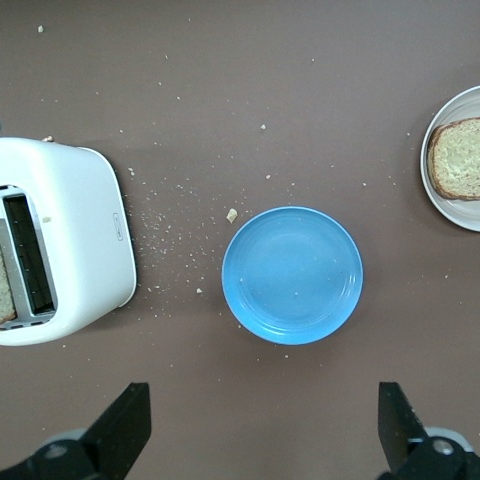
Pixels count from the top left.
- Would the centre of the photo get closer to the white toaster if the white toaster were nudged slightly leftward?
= no
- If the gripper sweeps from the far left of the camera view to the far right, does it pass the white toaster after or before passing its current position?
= before
